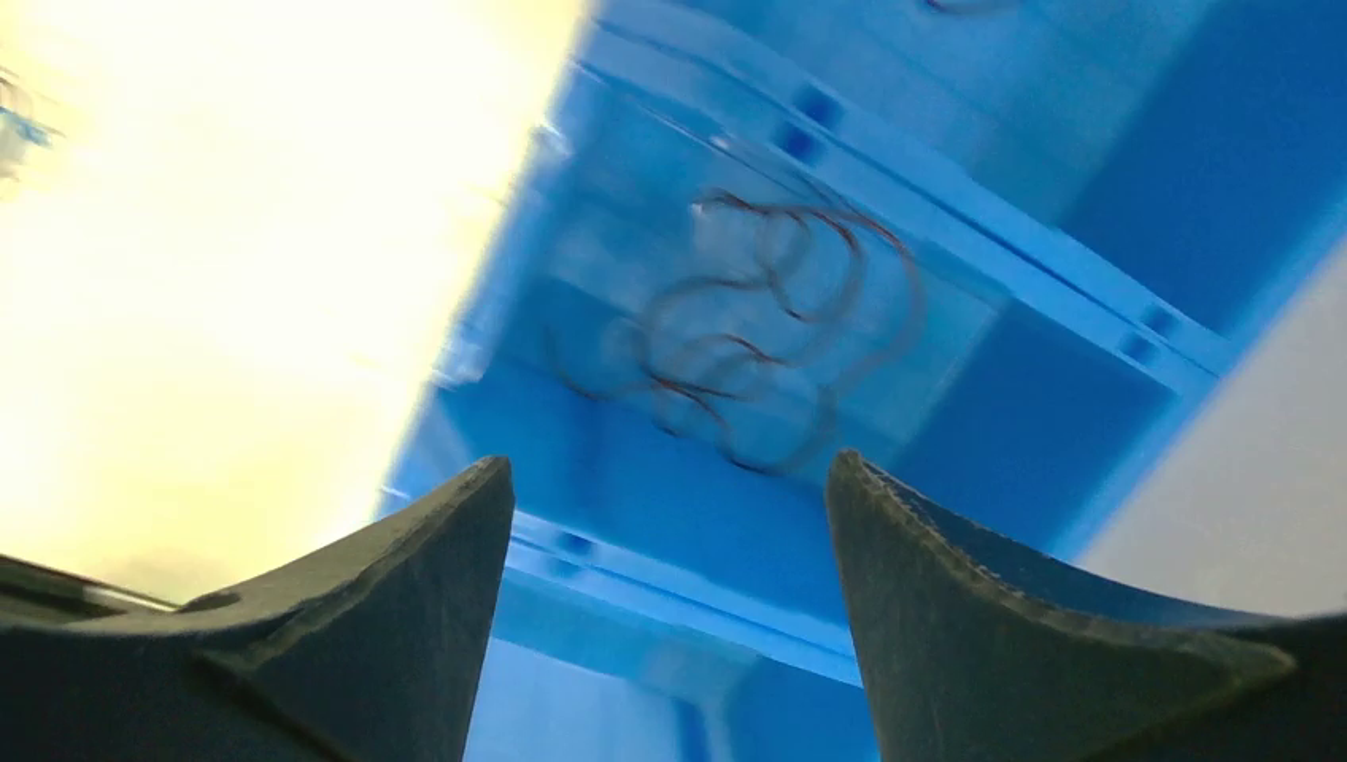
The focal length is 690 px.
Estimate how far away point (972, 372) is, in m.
0.329
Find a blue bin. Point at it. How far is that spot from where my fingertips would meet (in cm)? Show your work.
Where the fingertips would meet: at (663, 463), depth ≈ 14.9 cm
Blue bin: at (974, 126), depth ≈ 30.0 cm
Ahead = object depth - fingertip depth = 30.0 - 14.9 = 15.1 cm
Right of the fingertips ≈ 13.6 cm
Down from the fingertips ≈ -13.0 cm
Distance = √(ahead² + right² + down²) = √(15.1² + 13.6² + (-13.0)²) = 24.1 cm
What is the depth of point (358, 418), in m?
0.325
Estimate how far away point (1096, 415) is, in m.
0.256
